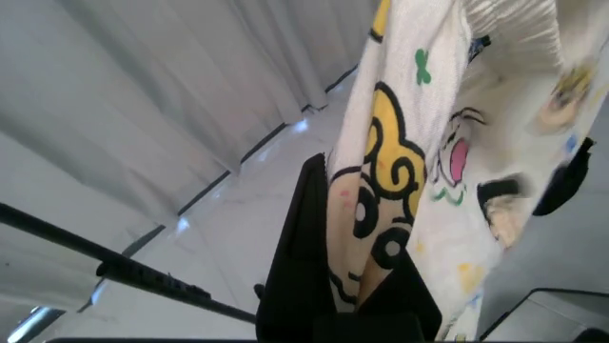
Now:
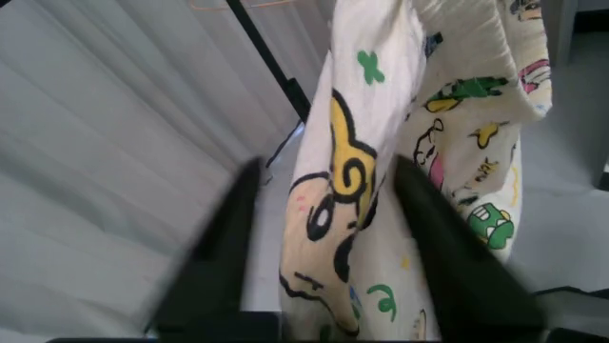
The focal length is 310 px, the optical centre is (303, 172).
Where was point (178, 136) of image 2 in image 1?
[249, 36]
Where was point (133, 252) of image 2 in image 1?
[182, 139]
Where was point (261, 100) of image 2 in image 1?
[340, 19]
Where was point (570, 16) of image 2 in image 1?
out of view
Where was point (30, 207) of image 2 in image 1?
[102, 69]
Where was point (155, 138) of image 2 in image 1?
[227, 31]
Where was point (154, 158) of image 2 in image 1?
[221, 52]
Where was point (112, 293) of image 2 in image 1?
[156, 172]
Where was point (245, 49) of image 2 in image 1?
out of view
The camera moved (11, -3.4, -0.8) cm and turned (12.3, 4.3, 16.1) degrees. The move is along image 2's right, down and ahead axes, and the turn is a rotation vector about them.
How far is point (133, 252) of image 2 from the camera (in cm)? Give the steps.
In image 1: (182, 139)
Lens distortion: small
Corrected for the turn = (182, 139) rotated by (-12.3, -4.3, -16.1) degrees = (158, 245)
Parallax in x = 158 - 133 = 25 px
Pixels from centre = 158 - 303 = -145 px
Depth = (focal length * move right - pixels from centre * move ahead) / parallax = (310 * 11 - (-145) * (-0.8)) / 25 = (3410 - 116) / 25 = 3294 / 25 = 131.8 cm
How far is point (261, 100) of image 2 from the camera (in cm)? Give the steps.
In image 1: (340, 19)
Lens distortion: small
Corrected for the turn = (340, 19) rotated by (-12.3, -4.3, -16.1) degrees = (283, 94)
Parallax in x = 283 - 261 = 22 px
Pixels from centre = 283 - 303 = -20 px
Depth = (focal length * move right - pixels from centre * move ahead) / parallax = (310 * 11 - (-20) * (-0.8)) / 22 = (3410 - 16) / 22 = 3394 / 22 = 154.3 cm
